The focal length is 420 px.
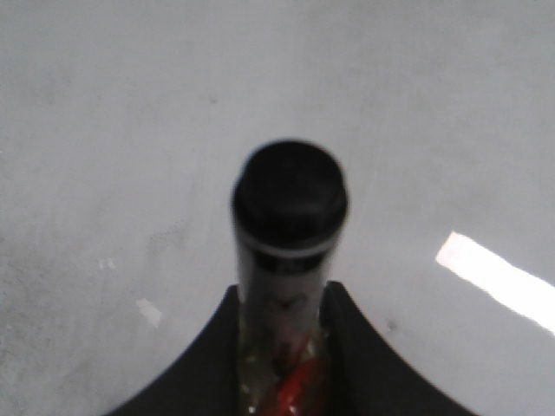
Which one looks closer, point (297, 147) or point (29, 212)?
point (297, 147)

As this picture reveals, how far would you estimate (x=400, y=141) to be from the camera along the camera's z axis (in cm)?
23.2

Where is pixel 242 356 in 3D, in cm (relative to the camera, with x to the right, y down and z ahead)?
(-0.8, 3.1, 8.3)

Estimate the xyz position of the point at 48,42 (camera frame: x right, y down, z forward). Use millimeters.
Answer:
(-176, -119, 326)

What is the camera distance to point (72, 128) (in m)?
0.276

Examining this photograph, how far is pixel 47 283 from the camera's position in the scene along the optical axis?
0.222 metres

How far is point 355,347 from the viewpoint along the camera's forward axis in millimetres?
81

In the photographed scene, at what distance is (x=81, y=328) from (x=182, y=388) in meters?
0.163

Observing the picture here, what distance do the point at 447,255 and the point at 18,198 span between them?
24.0 centimetres

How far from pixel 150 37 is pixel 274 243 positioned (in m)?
0.291

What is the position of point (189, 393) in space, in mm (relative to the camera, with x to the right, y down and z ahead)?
(-14, 31, 67)

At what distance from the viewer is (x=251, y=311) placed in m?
0.093

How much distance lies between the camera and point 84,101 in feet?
0.942

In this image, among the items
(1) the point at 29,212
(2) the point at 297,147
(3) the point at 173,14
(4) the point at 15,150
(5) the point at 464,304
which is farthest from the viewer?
(3) the point at 173,14

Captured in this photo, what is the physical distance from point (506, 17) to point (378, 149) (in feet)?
0.417

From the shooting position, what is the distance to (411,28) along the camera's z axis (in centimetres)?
27.4

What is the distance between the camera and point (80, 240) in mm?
232

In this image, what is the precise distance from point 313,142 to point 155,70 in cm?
12.8

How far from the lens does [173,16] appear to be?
0.318m

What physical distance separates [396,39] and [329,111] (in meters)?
0.070

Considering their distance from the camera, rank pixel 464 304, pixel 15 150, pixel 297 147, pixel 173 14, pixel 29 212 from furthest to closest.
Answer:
1. pixel 173 14
2. pixel 15 150
3. pixel 29 212
4. pixel 464 304
5. pixel 297 147
